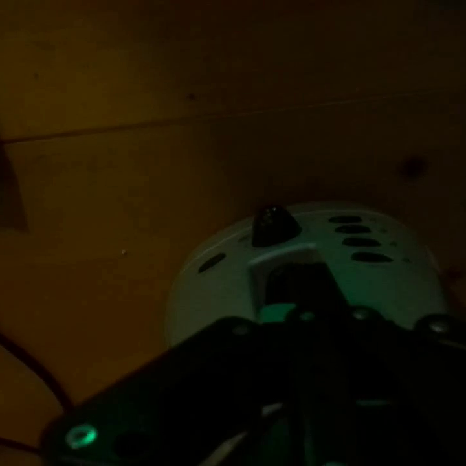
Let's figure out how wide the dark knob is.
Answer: 2.2 centimeters
